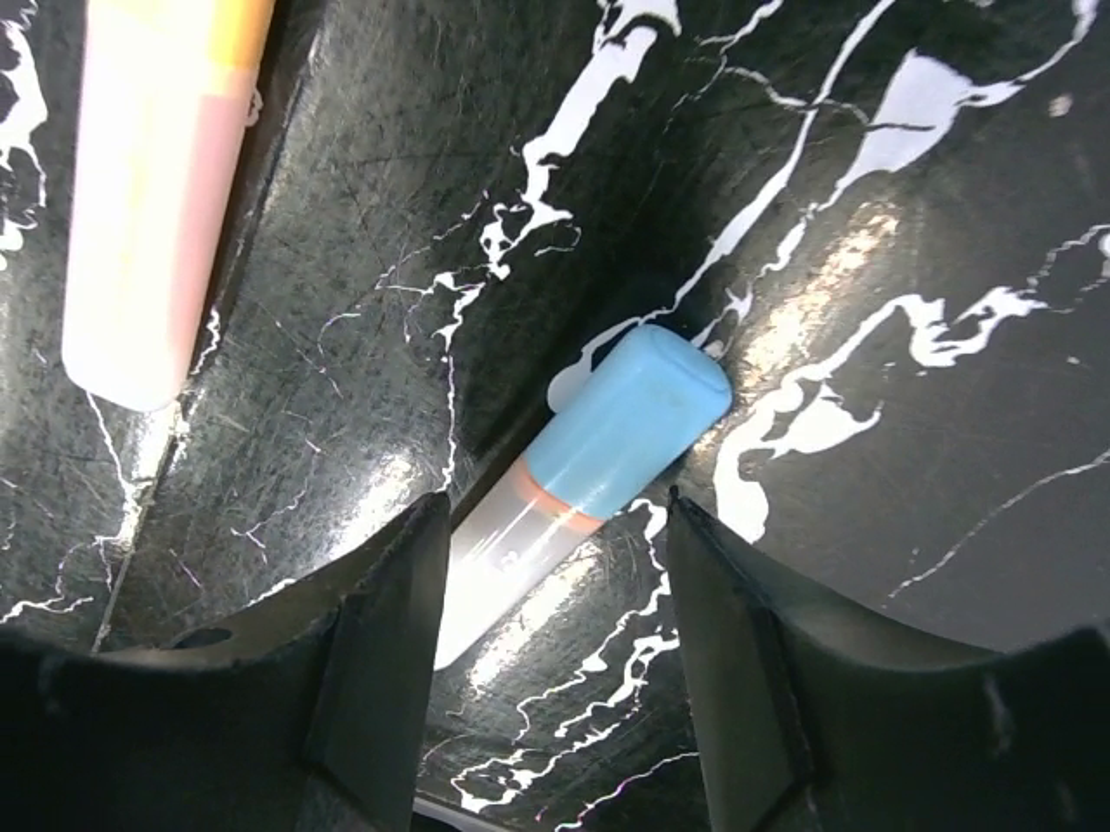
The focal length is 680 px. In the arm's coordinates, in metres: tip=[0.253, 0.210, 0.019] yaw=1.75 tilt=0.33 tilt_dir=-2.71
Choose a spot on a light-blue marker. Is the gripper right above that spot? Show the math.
Light-blue marker: pixel (599, 460)
Where the gripper would land: (553, 511)
Error right in the image ≈ 0.010 m
Error up in the image ≈ 0.017 m
Image right, in the arm's axes = (cos(yaw), sin(yaw)) = (cos(1.75), sin(1.75)) = (-0.178, 0.984)
Image up, in the arm's axes = (-sin(yaw), cos(yaw)) = (-0.984, -0.178)
Move = error right * image right + error up * image up = 0.010 * (-0.178, 0.984) + 0.017 * (-0.984, -0.178) = (-0.019, 0.007) m
Target = tip + move = (0.253, 0.210) + (-0.019, 0.007) = (0.234, 0.217) m
Length of the move = sqrt((-0.019)^2 + 0.007^2) = 0.02025 m
Lined up (within 0.02 m)? 0.02025 >= 0.02, so no
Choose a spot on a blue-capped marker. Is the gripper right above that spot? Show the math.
Blue-capped marker: pixel (628, 422)
Where the gripper would land: (553, 511)
Error right in the image ≈ 0.015 m
Error up in the image ≈ 0.027 m
Image right, in the arm's axes = (cos(yaw), sin(yaw)) = (cos(1.75), sin(1.75)) = (-0.178, 0.984)
Image up, in the arm's axes = (-sin(yaw), cos(yaw)) = (-0.984, -0.178)
Move = error right * image right + error up * image up = 0.015 * (-0.178, 0.984) + 0.027 * (-0.984, -0.178) = (-0.029, 0.010) m
Target = tip + move = (0.253, 0.210) + (-0.029, 0.010) = (0.224, 0.220) m
Length of the move = sqrt((-0.029)^2 + 0.010^2) = 0.031 m
Lined up (within 0.02 m)? 0.031 >= 0.02, so no
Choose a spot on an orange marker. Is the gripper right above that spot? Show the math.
Orange marker: pixel (148, 191)
Where the gripper would land: (553, 511)
Error right in the image ≈ -0.066 m
Error up in the image ≈ 0.070 m
Image right, in the arm's axes = (cos(yaw), sin(yaw)) = (cos(1.75), sin(1.75)) = (-0.178, 0.984)
Image up, in the arm's axes = (-sin(yaw), cos(yaw)) = (-0.984, -0.178)
Move = error right * image right + error up * image up = -0.066 * (-0.178, 0.984) + 0.070 * (-0.984, -0.178) = (-0.057, -0.077) m
Target = tip + move = (0.253, 0.210) + (-0.057, -0.077) = (0.196, 0.133) m
Length of the move = sqrt((-0.057)^2 + (-0.077)^2) = 0.096 m
Lined up (within 0.02 m)? 0.096 >= 0.02, so no
